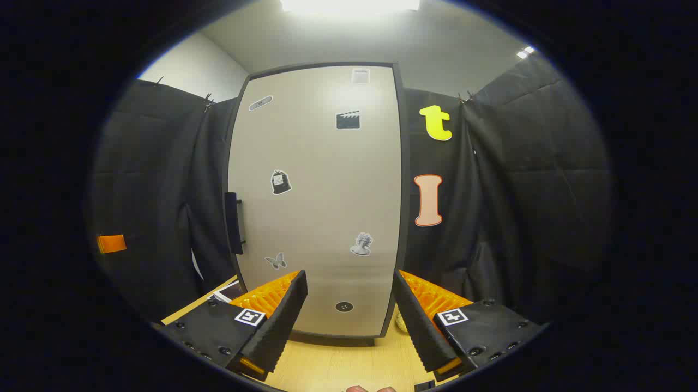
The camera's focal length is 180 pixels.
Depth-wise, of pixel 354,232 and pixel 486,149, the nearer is pixel 354,232.
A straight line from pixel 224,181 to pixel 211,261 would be 88 cm long.
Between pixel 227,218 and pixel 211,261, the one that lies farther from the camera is pixel 211,261.
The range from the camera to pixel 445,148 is 72 cm.
